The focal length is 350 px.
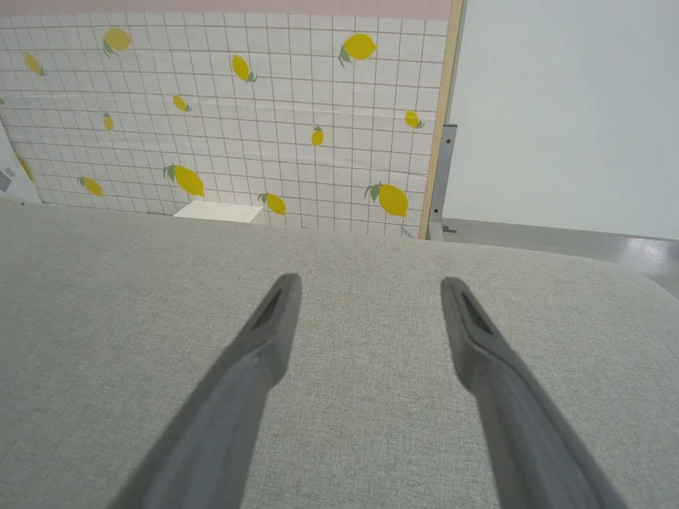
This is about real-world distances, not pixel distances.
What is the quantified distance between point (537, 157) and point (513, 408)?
108.5 centimetres

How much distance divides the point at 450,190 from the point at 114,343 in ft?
3.21

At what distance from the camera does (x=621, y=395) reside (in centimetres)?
26.0

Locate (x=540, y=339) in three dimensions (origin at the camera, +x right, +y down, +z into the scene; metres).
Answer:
(0.181, 0.077, 0.303)

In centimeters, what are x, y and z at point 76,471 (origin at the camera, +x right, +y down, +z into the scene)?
(-15.7, 13.0, 20.7)

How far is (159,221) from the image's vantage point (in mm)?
486

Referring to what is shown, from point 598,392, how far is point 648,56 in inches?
38.07

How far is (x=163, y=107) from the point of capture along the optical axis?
0.93 metres

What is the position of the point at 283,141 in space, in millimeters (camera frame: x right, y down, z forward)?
(-146, -295, 913)

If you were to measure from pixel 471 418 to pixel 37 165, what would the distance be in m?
1.42

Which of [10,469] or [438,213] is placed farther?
[438,213]

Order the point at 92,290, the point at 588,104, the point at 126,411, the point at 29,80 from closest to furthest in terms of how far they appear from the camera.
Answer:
the point at 126,411, the point at 92,290, the point at 588,104, the point at 29,80

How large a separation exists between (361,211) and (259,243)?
1.888ft

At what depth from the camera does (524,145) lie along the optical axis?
950mm

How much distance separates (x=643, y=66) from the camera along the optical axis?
79.3cm

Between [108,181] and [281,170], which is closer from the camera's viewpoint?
[281,170]

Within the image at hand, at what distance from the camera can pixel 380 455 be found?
214 mm

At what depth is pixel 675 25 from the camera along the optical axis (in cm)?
73.4

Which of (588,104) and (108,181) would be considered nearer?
(588,104)

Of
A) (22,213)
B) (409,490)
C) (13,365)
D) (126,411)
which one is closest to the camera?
(409,490)

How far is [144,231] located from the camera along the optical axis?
457mm

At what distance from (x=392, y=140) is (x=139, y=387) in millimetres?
759

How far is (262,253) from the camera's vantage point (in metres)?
0.41
